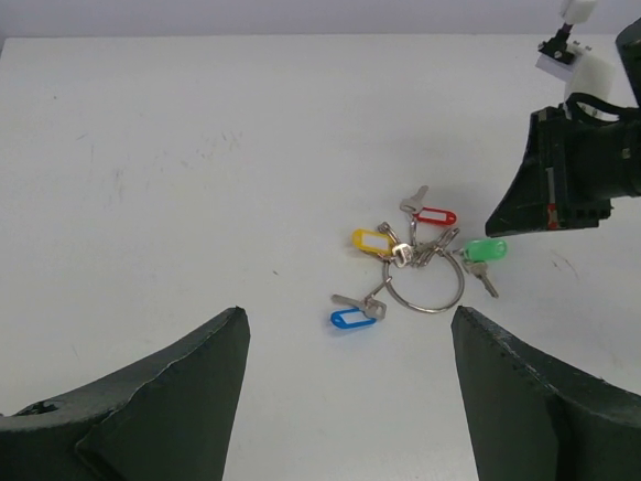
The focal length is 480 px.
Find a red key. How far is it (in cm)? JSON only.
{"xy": [432, 215], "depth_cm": 54.2}
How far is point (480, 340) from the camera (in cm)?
11.7
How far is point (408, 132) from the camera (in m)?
0.625
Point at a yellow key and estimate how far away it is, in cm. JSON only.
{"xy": [370, 242], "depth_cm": 49.8}
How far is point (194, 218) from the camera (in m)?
0.499
